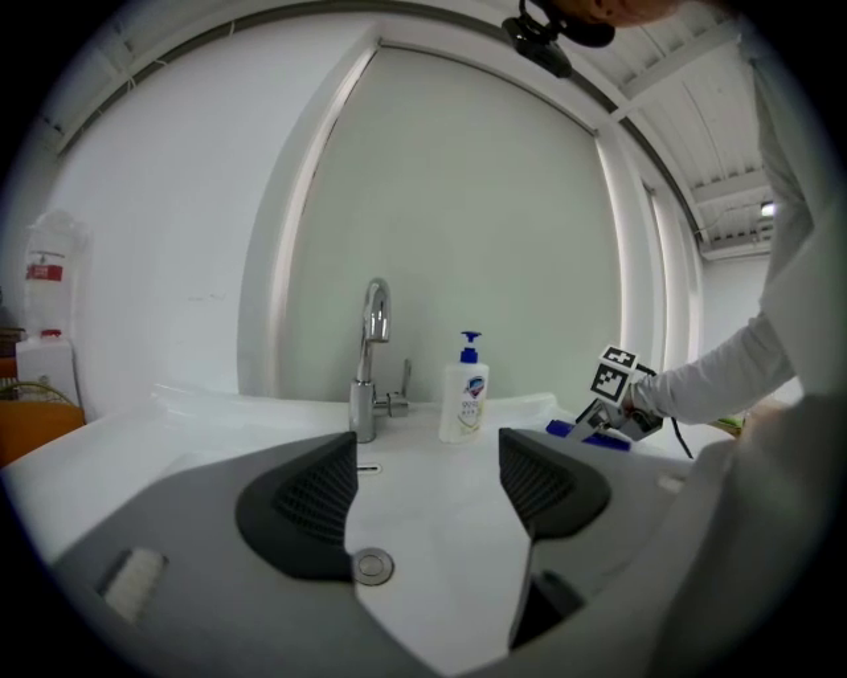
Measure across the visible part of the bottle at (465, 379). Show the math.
Physical span ≈ 19.6 cm
Opposite edges: (460, 442), (470, 331)
Apparent span = √((470 − 460)² + (442 − 331)²) = 111 px
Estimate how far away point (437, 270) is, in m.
0.544
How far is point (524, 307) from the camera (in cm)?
62.4
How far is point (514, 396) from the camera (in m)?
0.624
